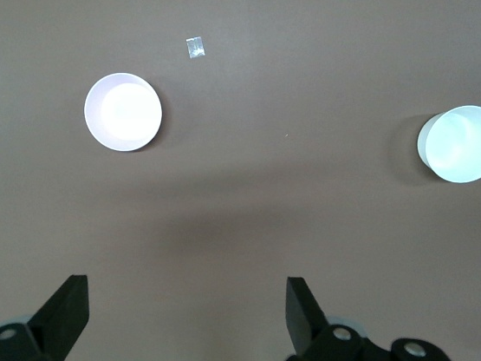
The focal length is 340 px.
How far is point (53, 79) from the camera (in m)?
0.55
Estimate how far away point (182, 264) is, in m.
0.59
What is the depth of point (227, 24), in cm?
52.5
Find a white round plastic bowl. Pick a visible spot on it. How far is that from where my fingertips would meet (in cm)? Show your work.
Where the fingertips would meet: at (188, 283), depth ~ 16.4 cm
White round plastic bowl: at (451, 141), depth ~ 53.8 cm
Ahead = object depth - fingertip depth = 53.8 - 16.4 = 37.4 cm
Right of the fingertips ~ 40.1 cm
Down from the fingertips ~ -8.6 cm
Total distance = sqrt(ahead**2 + right**2 + down**2) = sqrt(37.4**2 + 40.1**2 + (-8.6)**2) = 55.5 cm
